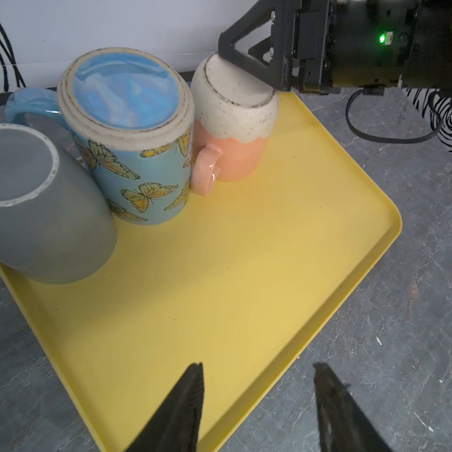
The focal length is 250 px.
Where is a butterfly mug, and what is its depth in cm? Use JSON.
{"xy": [135, 156], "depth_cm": 16.3}
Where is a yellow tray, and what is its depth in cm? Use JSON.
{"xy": [233, 293], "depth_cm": 25.0}
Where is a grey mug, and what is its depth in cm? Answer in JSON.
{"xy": [30, 219], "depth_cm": 14.1}
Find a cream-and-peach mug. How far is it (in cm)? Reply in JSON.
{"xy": [237, 133], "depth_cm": 23.4}
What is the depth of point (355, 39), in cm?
18.7
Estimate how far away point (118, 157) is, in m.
0.162
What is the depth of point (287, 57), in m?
0.191
